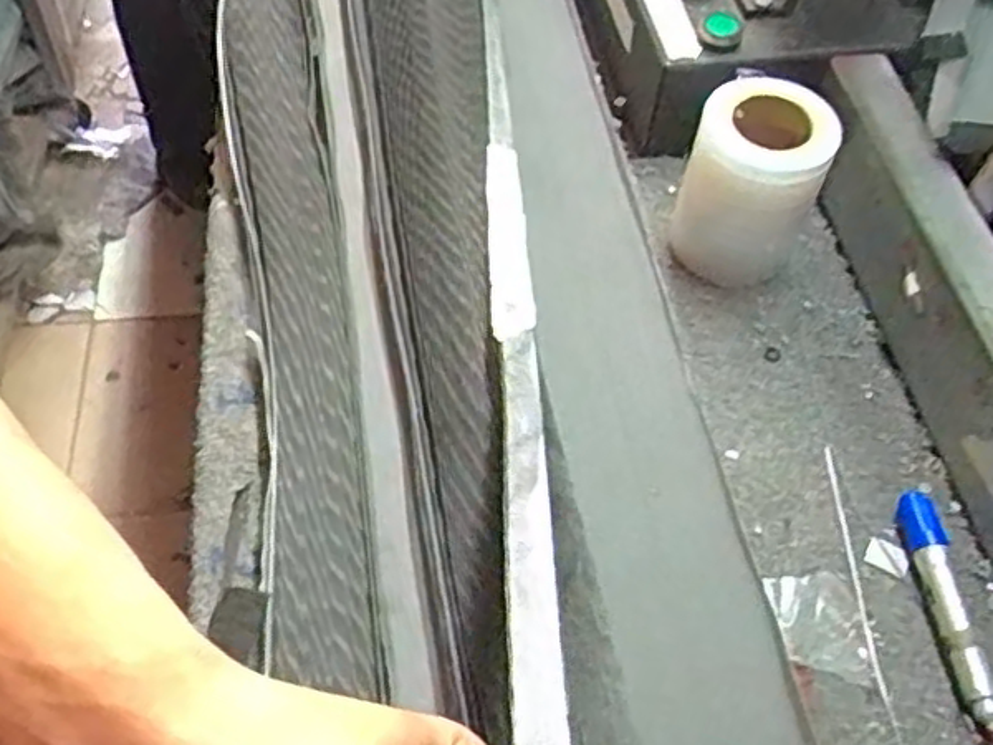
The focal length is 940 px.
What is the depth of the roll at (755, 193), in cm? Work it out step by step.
Opposite edges: (793, 82), (703, 280)
Actual size ≈ 13.6 cm
Apparent size = √((793 − 703)² + (280 − 82)²) = 217 px
Depth = focal length × actual size ÷ apparent size = 940 × 13.6 ÷ 217 = 58.9 cm
